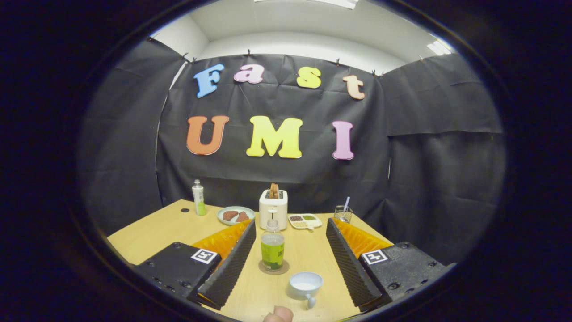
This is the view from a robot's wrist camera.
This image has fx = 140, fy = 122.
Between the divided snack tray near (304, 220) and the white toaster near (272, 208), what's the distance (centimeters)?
22

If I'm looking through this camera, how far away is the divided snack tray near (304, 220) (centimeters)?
68

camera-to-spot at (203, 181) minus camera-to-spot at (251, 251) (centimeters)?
42

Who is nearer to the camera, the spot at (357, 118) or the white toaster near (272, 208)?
white toaster near (272, 208)

